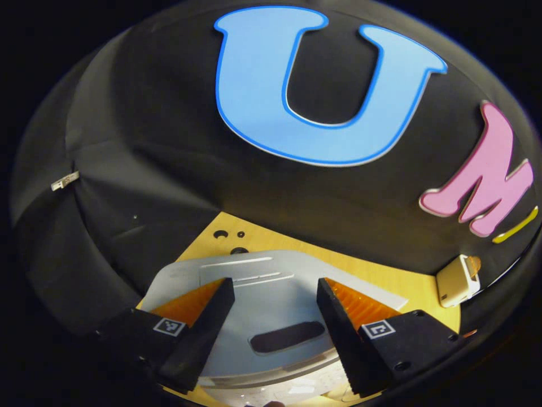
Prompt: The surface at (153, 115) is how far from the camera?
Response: Maybe 11.9 inches.

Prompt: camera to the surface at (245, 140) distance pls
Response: Roughly 11.8 inches from the viewpoint.

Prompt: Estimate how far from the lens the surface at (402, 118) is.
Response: Somewhere near 7.1 inches.

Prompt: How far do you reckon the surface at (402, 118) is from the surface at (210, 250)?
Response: They're about 22.7 inches apart.

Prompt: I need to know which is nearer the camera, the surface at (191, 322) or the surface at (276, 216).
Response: The surface at (191, 322).

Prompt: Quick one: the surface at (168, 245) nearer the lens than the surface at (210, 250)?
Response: No

